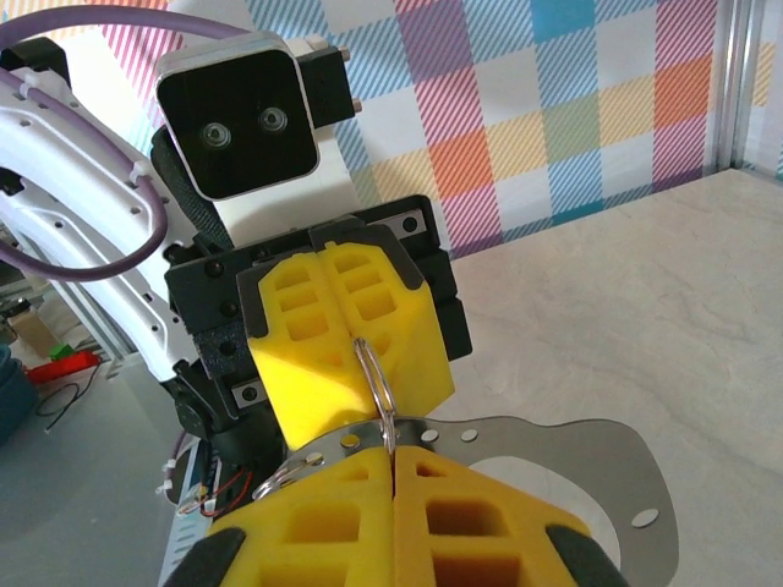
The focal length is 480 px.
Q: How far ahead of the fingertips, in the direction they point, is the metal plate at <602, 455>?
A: Approximately 1.7 cm.
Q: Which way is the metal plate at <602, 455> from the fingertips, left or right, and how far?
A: Roughly 4.9 cm right for the metal plate at <602, 455>.
